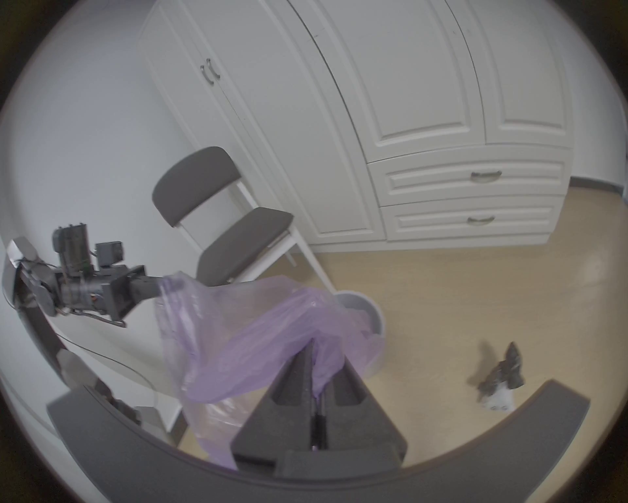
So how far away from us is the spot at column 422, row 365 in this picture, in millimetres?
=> 408
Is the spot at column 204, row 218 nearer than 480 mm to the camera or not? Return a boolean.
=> False
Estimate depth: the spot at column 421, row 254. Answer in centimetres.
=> 69.9
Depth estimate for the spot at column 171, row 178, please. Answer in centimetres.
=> 54.0
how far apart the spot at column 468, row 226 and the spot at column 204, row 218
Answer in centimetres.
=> 142.4
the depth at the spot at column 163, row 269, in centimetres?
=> 77.5
